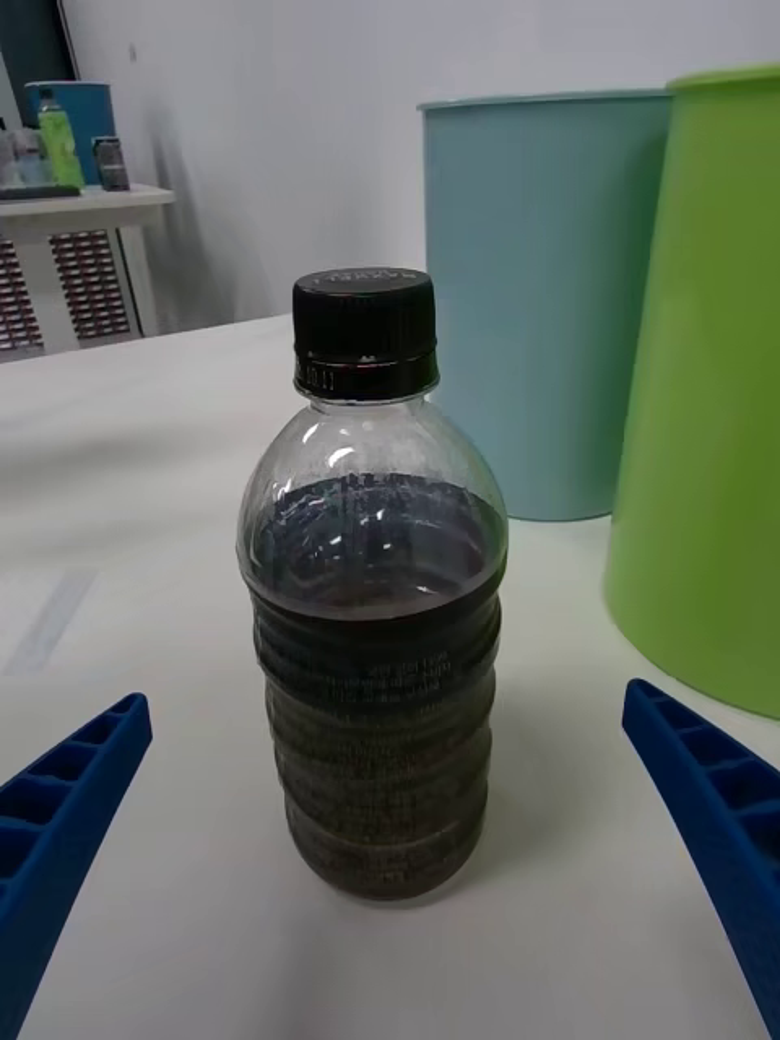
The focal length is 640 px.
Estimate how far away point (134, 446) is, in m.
0.521
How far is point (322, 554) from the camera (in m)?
0.138
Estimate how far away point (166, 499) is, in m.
0.442
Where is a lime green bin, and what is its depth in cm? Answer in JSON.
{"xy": [694, 554], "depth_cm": 25.7}
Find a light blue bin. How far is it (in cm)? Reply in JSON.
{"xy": [540, 244], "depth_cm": 31.4}
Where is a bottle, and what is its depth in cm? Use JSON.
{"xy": [372, 561], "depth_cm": 13.7}
